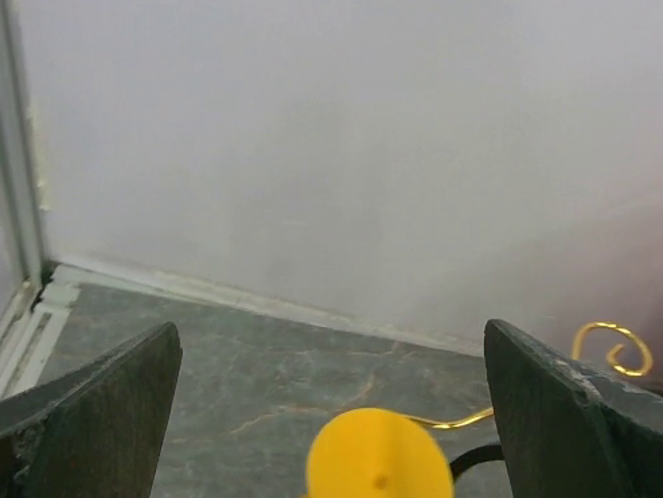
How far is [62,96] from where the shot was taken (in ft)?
1.565

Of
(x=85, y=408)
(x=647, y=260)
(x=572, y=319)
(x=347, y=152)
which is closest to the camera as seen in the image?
(x=85, y=408)

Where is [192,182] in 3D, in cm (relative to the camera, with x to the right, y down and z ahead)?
(-13.9, -6.7, 52.9)

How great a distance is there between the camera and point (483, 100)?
0.448m

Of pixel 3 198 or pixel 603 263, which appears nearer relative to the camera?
pixel 3 198

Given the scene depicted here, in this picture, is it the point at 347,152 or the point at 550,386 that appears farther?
the point at 347,152

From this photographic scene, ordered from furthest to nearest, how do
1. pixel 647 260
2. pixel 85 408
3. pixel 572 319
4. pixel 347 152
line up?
pixel 572 319
pixel 647 260
pixel 347 152
pixel 85 408

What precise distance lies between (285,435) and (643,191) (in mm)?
425

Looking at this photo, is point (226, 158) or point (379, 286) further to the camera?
point (379, 286)

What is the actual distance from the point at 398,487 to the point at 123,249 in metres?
0.455

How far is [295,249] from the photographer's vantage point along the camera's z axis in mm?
579

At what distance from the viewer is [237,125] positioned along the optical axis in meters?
0.484

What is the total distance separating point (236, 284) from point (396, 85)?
0.304 metres

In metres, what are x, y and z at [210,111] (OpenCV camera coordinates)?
(-0.109, -0.124, 0.475)

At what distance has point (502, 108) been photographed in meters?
0.451

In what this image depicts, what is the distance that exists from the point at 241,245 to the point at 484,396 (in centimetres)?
34.2

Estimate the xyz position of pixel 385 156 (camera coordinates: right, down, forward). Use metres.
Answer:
(0.050, -0.086, 0.492)

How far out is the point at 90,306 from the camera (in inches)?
22.65

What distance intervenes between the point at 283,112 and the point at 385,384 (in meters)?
0.325

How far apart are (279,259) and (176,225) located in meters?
0.116

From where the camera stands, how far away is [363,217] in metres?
0.542

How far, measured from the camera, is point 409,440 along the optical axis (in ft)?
0.904

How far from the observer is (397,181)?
1.671 feet
